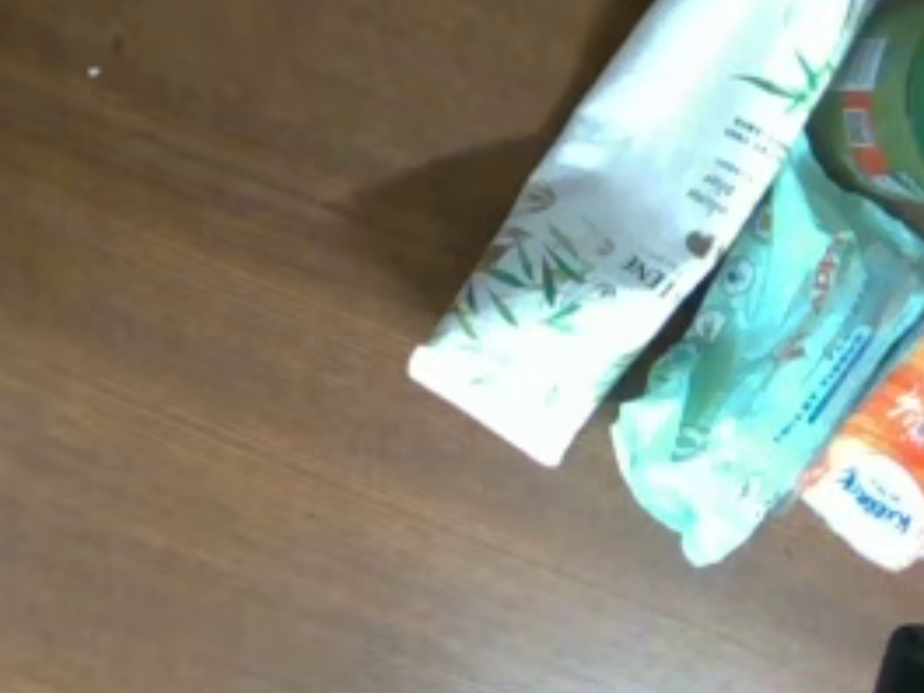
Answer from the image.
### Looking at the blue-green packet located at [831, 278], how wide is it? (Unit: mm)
55

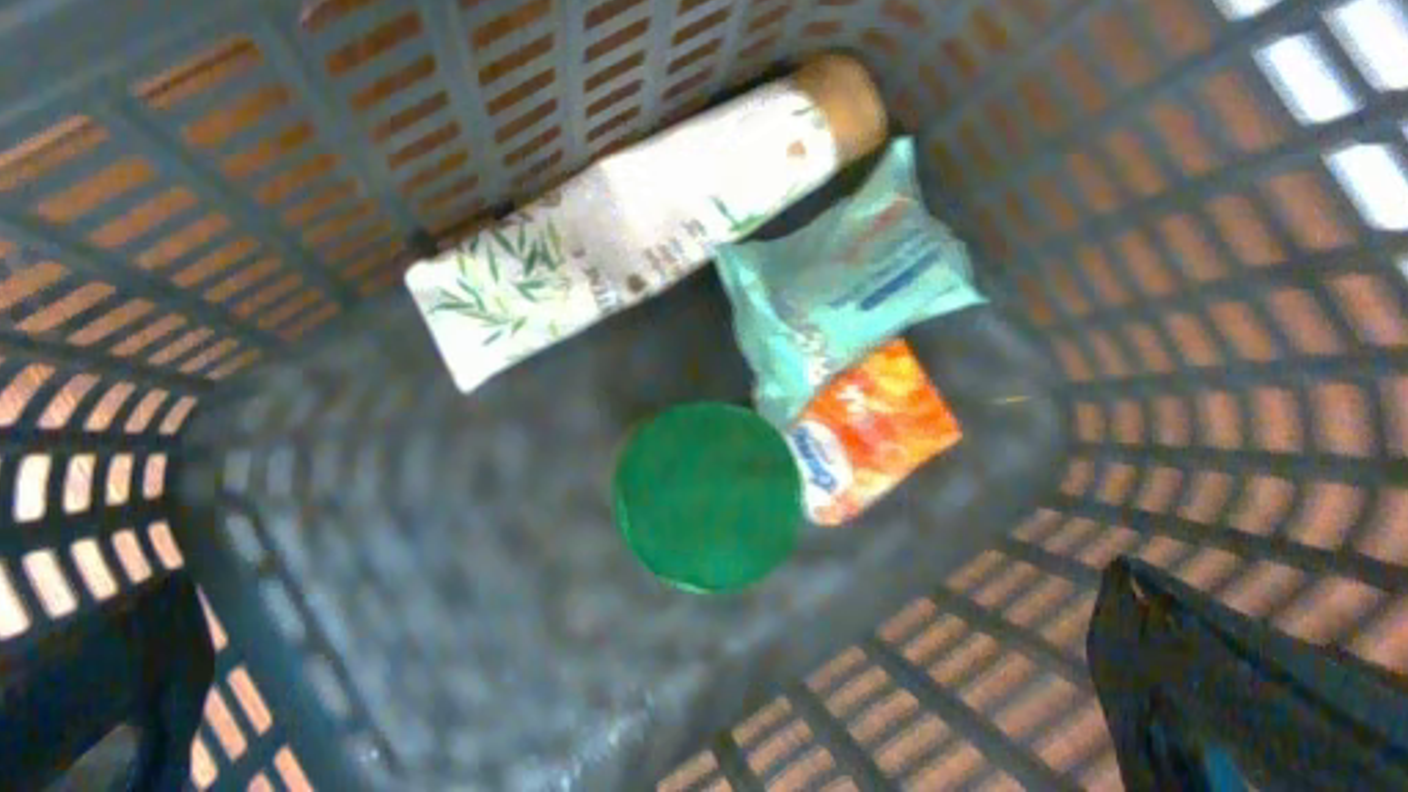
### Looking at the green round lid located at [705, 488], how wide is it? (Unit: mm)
65

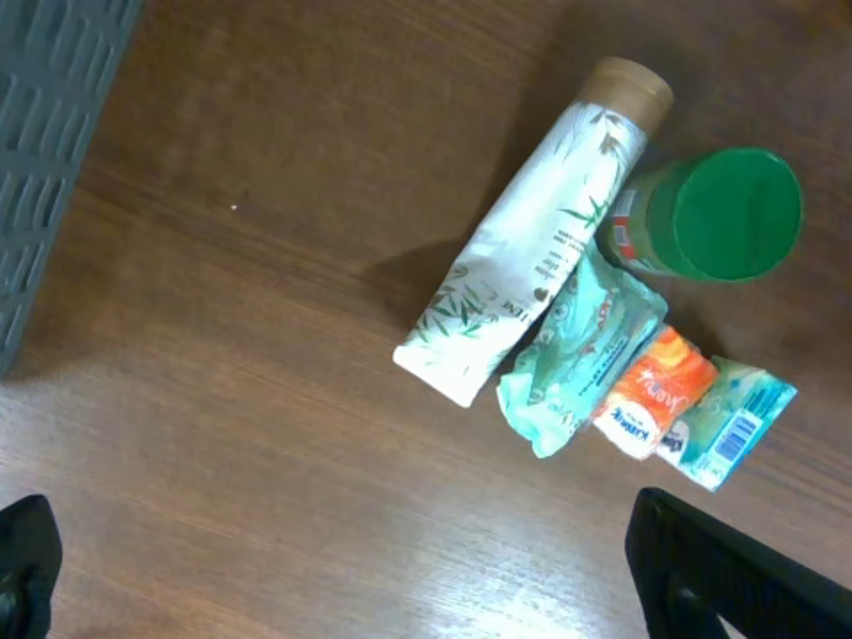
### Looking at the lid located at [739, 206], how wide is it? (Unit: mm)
65

